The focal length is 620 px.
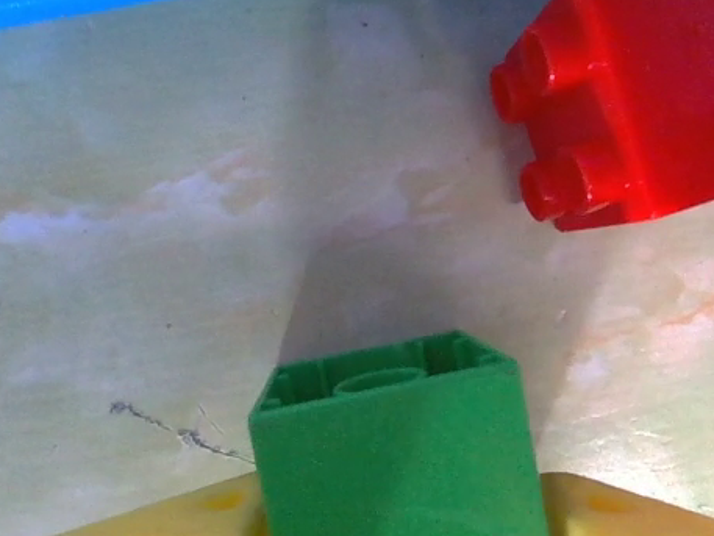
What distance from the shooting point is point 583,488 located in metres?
0.081

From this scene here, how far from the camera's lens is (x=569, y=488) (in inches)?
3.20

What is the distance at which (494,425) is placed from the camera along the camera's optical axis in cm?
6.9

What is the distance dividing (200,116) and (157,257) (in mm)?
23

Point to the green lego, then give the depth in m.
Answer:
(397, 500), 0.069 m

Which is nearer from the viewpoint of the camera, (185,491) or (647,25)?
(647,25)

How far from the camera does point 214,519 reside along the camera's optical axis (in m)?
0.074

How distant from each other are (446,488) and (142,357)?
0.054 m

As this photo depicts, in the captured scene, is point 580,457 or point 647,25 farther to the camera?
point 580,457

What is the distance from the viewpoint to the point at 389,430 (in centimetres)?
6.9

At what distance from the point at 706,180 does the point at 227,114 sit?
70mm

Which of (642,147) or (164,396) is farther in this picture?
(164,396)

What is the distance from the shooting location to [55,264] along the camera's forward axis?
98 mm

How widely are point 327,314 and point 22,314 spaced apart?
0.047 meters

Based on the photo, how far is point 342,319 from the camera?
0.101 m

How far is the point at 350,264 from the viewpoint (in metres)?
0.101

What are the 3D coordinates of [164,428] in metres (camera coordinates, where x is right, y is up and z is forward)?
(-0.030, -0.026, 0.099)

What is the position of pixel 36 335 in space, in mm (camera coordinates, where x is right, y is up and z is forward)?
(-49, -10, 98)
